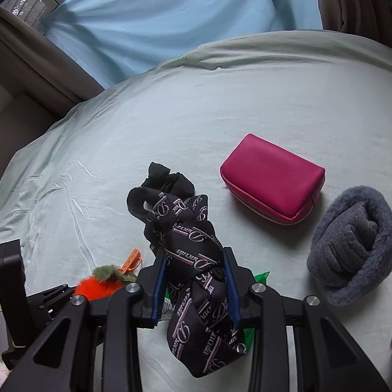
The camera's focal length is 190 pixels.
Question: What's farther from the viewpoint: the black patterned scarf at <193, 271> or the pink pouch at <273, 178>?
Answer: The pink pouch, by depth.

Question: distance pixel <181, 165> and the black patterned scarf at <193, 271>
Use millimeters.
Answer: It comes to 199 mm.

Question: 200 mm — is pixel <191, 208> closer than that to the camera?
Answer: Yes.

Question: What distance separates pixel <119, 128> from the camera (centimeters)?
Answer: About 42 cm from the camera.

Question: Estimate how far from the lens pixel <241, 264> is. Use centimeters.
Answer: Its depth is about 17 cm.

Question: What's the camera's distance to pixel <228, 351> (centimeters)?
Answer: The depth is 6 cm.

